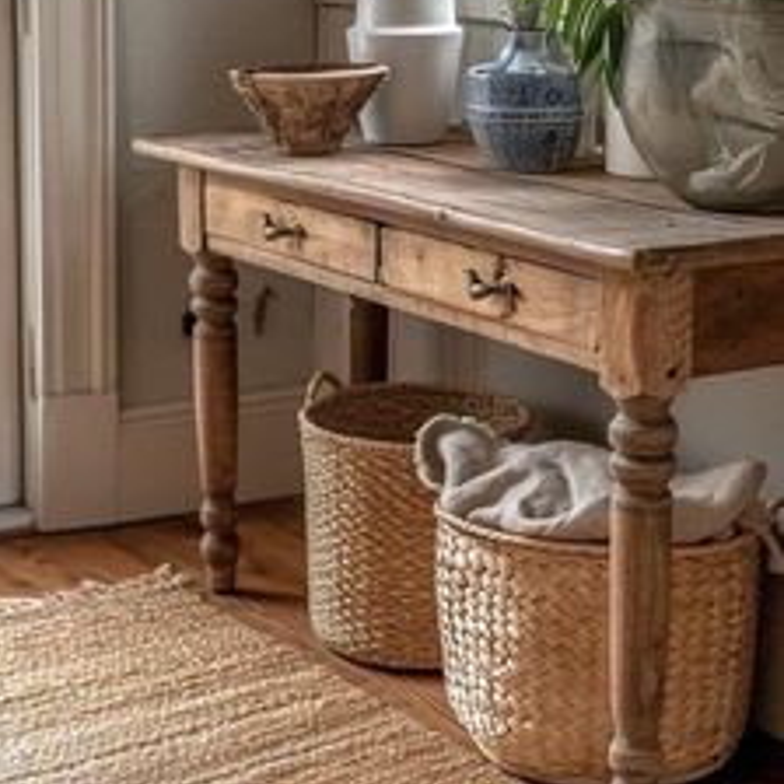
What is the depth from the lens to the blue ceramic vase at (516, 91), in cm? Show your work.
Edge pixels: (522, 28), (522, 173)
Real span across the line of sight: about 19.6 cm
Span in the image = 173 - 28 = 145 px
Focal length: about 2260 px
Depth = focal length * real span / span in the image = 2260 * 19.6 / 145 = 305.5 cm
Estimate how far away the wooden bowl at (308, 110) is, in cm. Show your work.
Edge pixels: (228, 76), (388, 73)
Real span across the line of sight: about 22.9 cm
Span in the image = sqrt((388 - 228)^2 + (76 - 73)^2) = 160 px
Depth = focal length * real span / span in the image = 2260 * 22.9 / 160 = 323.5 cm
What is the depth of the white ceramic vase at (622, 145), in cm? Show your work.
Edge pixels: (605, 95), (648, 179)
Real span across the line of sight: about 12.6 cm
Span in the image = sqrt((648 - 605)^2 + (179 - 95)^2) = 94 px
Depth = focal length * real span / span in the image = 2260 * 12.6 / 94 = 302.9 cm
